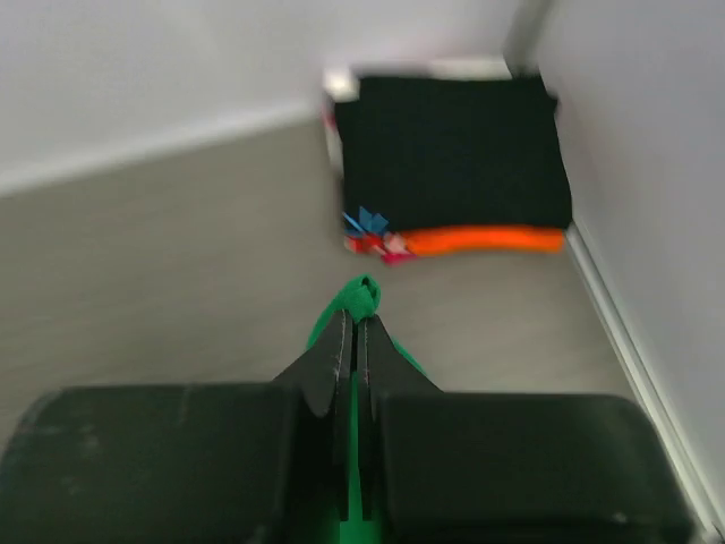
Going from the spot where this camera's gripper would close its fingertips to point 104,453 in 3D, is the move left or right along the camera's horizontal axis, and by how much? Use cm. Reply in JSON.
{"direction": "left", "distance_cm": 1.6}

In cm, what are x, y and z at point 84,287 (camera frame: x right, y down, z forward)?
(-37.9, 2.1, 59.6)

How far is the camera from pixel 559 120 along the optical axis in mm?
650

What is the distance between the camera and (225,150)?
2.122 feet

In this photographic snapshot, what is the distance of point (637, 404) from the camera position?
0.521 meters

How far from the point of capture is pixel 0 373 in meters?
0.555

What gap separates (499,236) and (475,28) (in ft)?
0.936

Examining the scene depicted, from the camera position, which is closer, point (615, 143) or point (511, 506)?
point (511, 506)

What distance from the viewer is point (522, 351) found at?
54.6 cm

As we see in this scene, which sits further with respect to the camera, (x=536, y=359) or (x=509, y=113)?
(x=509, y=113)

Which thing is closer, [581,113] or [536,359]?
[536,359]

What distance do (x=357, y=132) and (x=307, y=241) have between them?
0.531ft

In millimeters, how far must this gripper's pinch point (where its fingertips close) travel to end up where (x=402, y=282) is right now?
438

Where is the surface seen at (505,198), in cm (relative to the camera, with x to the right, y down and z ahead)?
(17.4, -8.9, 54.5)

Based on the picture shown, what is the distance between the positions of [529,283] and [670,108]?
24.5 centimetres

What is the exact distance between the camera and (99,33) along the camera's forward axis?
1.507 feet

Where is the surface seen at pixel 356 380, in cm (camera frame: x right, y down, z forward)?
(-0.2, 2.3, 9.2)

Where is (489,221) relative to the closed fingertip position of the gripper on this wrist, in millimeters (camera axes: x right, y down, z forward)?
(154, -78, 383)

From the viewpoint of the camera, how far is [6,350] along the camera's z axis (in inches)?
22.30

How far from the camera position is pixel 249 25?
1.637 feet

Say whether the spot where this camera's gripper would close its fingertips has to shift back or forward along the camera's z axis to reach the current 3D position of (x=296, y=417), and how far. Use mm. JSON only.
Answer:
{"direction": "back", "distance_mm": 108}

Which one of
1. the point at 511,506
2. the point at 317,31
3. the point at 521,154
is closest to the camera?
the point at 511,506

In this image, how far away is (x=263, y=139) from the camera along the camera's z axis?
651 mm

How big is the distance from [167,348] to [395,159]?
37.8 centimetres

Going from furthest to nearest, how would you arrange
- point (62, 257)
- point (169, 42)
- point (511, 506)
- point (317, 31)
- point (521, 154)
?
point (62, 257), point (521, 154), point (317, 31), point (169, 42), point (511, 506)

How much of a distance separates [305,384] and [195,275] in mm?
555

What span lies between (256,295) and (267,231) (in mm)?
94
